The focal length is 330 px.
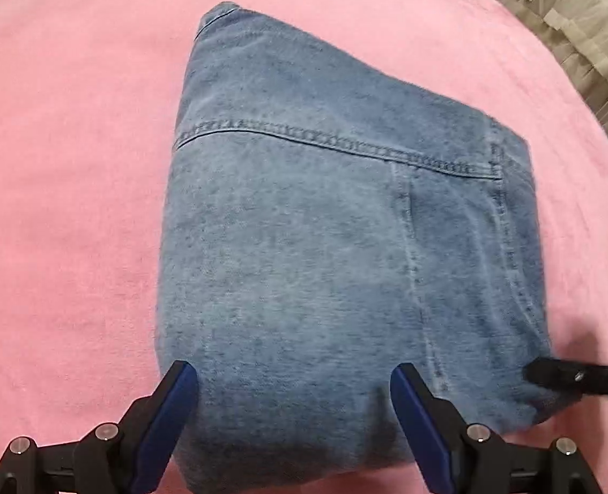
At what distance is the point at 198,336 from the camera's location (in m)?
0.128

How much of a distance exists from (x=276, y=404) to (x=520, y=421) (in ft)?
0.552

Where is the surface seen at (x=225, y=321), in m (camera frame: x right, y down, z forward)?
(-0.033, 0.031, 0.132)

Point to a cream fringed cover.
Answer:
(598, 44)

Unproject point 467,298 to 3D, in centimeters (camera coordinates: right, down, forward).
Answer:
(9.6, 2.8, 17.6)

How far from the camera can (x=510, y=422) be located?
6.31 inches

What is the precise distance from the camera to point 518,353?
0.170 meters

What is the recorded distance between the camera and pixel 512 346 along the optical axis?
0.171 meters

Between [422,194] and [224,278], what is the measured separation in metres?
0.128

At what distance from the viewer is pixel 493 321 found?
0.571 ft

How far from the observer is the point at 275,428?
12.1cm

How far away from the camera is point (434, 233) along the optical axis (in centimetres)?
18.6

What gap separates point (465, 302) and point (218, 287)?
137mm

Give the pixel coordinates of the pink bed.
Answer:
[24,216]

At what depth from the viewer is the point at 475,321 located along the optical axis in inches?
6.80

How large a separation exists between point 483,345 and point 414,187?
0.341 feet
